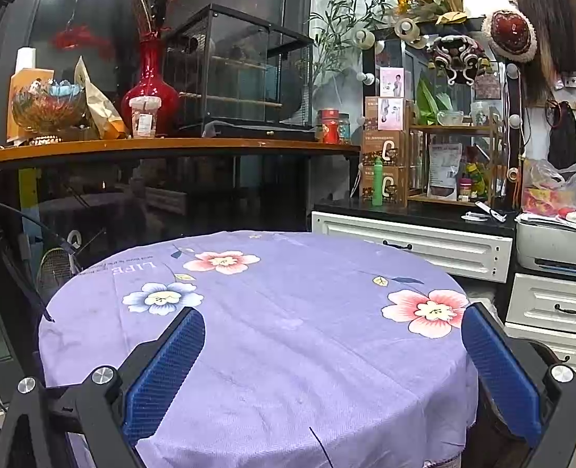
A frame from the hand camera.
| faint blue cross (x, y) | not in this picture |
| camera depth of the desk at (x=280, y=336) | 400 millimetres |
| direct distance the spot at (x=533, y=125)–the spot at (x=74, y=292) | 1557 millimetres |
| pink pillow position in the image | pink pillow not found |
